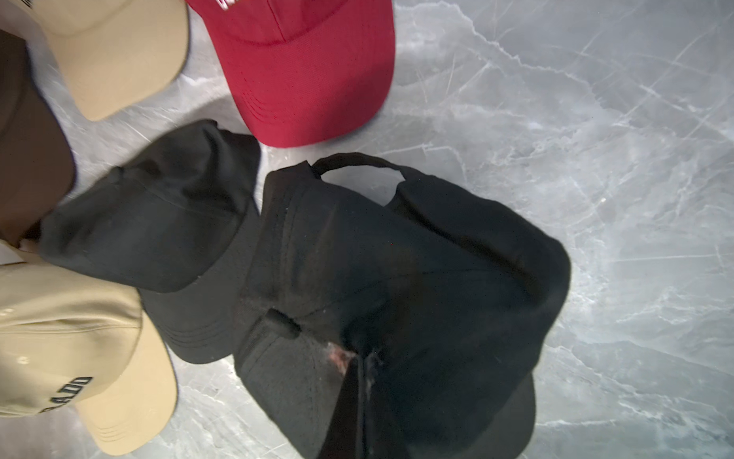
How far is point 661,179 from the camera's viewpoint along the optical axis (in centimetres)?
20.4

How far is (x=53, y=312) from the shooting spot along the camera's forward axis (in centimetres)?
26.7

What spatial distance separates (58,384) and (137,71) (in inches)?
12.38

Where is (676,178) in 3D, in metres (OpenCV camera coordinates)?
(0.234, -0.036, 0.202)

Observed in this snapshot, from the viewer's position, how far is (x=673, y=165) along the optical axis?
201 mm

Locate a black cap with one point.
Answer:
(424, 256)

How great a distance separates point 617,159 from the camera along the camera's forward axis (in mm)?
207

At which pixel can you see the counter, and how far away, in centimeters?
[608,153], 20.8 centimeters

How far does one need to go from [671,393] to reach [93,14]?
60.2 cm

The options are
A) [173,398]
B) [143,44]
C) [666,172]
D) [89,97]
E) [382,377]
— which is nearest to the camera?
[382,377]

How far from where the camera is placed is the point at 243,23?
202 millimetres

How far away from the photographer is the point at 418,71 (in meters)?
0.225

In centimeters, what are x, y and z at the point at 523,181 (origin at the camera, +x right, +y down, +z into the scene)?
(13.0, -3.8, 22.2)

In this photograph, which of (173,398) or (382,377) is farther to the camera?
(173,398)

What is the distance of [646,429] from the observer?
0.231 metres

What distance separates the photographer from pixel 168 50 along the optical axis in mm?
261

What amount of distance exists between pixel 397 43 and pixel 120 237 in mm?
267

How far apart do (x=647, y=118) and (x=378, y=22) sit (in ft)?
0.715

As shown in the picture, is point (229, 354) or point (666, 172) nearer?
point (666, 172)
